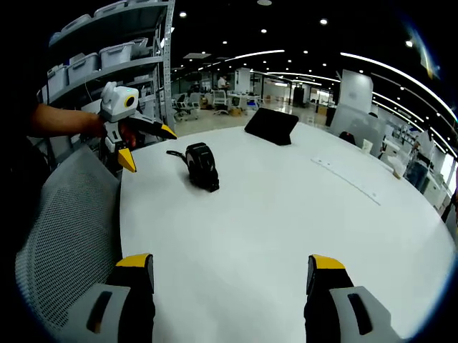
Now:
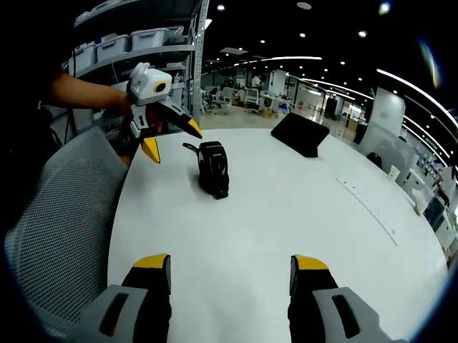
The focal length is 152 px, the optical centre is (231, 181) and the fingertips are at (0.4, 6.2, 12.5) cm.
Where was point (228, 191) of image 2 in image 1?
[218, 183]
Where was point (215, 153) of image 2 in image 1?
[202, 152]
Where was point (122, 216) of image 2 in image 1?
[125, 226]
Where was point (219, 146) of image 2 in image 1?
[204, 146]
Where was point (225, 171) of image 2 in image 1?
[213, 167]
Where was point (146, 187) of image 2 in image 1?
[142, 194]
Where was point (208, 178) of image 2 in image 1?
[200, 175]
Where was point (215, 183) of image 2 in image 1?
[207, 178]
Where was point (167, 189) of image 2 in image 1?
[163, 191]
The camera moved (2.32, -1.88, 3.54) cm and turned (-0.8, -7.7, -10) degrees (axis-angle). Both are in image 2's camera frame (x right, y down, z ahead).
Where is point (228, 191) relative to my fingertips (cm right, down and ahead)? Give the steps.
In image 1: (218, 183)
Lens distortion: too large to triangulate
Estimated depth ≈ 29.8 cm
Right of the camera ≈ -0.7 cm
Down from the camera ≈ 1.8 cm
From the fingertips = (right, down, depth) - fingertips = (-0.7, 1.8, 29.8) - (0.4, 6.2, 12.5) = (-1.1, -4.4, 17.3) cm
If I closed now, would that point be between the fingertips? no
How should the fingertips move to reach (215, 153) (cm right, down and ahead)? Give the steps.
In image 1: (202, 152)
Lens distortion: small
Without the rotation = (202, 152) rotated by (0.8, 7.7, 10) degrees = (228, 147)
Disparity in x = 228 - 215 = 13 px
Pixels from centre = 228 - 231 = -3 px
Depth = (focal length * move right - pixels from centre * move ahead) / disparity = (152 * 2.32 - (-3) * 3.54) / 13 = (352.64 - (-10.62)) / 13 = 363.26 / 13 = 27.9 cm
Right of the camera ≈ -3.1 cm
Down from the camera ≈ -5.4 cm
From the fingertips = (right, down, depth) - fingertips = (-3.1, -5.4, 27.9) - (0.4, 6.2, 12.5) = (-3.5, -11.6, 15.4) cm
If I closed now, would that point be between the fingertips? no
